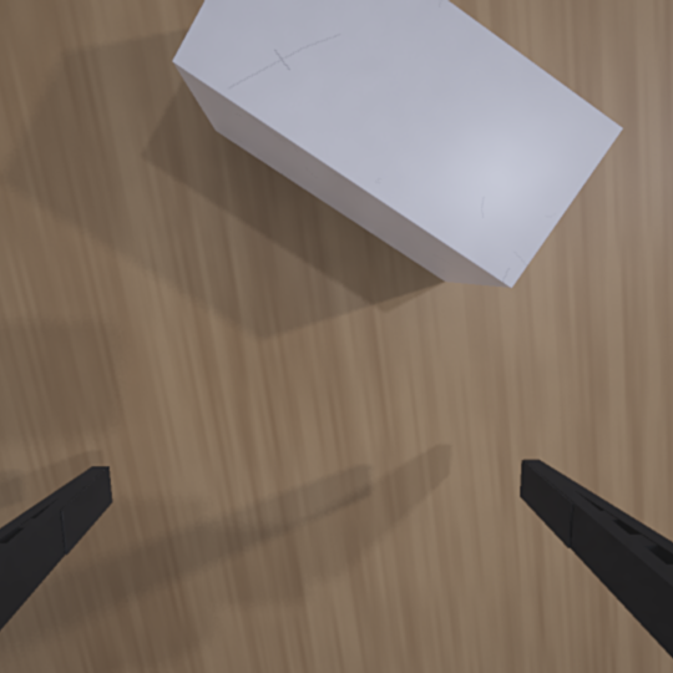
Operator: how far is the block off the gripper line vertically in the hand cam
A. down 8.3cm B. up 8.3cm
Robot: B.
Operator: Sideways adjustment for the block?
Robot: Right 1.7cm
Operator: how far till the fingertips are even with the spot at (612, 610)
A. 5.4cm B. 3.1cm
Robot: B.
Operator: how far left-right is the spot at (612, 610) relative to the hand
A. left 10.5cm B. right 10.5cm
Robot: B.
